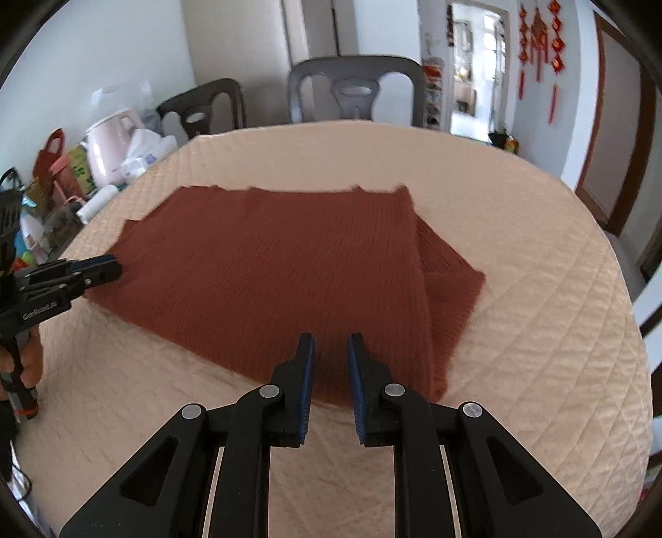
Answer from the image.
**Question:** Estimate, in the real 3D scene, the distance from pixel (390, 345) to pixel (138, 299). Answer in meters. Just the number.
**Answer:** 0.194

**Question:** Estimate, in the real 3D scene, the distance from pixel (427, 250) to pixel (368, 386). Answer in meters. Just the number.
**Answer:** 0.129

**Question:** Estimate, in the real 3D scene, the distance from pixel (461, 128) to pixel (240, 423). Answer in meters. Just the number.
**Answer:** 4.069

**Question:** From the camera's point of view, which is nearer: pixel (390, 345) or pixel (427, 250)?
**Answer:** pixel (390, 345)

